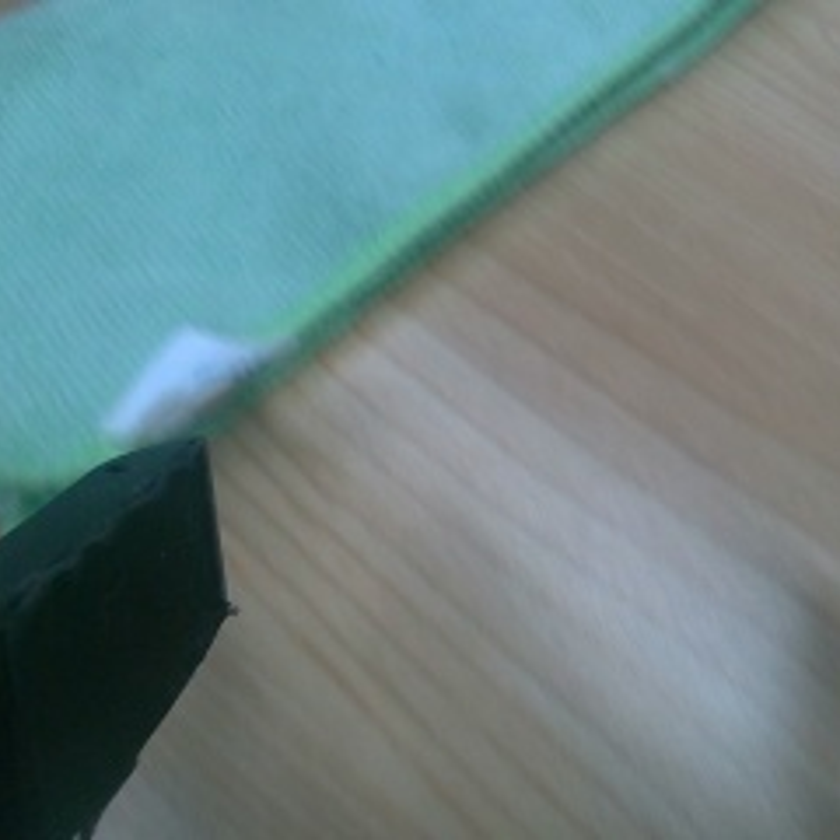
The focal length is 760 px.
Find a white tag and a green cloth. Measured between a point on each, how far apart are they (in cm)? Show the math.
White tag: pixel (204, 365), depth ≈ 13.1 cm
Green cloth: pixel (141, 166), depth ≈ 15.8 cm
Difference across the image ≈ 5.0 cm
Depth difference = 15.8 − 13.1 = 2.7 cm
Distance = √(difference across the image² + depth difference²) = √(5.0² + 2.7²) = 5.7 cm
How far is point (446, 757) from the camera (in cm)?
11.1
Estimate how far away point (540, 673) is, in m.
0.115
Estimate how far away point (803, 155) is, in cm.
16.1
